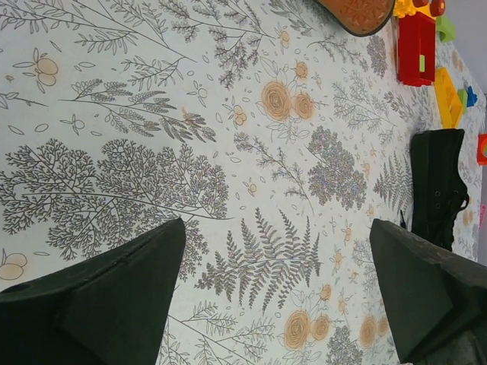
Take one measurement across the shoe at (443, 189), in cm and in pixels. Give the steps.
Physical span ≈ 8.3 cm
Edges: (413, 190), (466, 189)
Span in pixels = √((466 − 413)² + (190 − 189)²) = 53 px
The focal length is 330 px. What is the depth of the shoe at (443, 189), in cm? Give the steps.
Distance from the camera = focal length × physical span ÷ span in pixels = 330 × 8.3 ÷ 53 = 51.7 cm
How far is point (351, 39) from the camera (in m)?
0.43
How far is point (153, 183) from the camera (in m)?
0.24
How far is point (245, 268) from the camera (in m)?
0.30
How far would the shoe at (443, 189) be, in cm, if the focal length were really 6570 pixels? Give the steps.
Distance from the camera = focal length × physical span ÷ span in pixels = 6570 × 8.3 ÷ 53 = 1028.9 cm
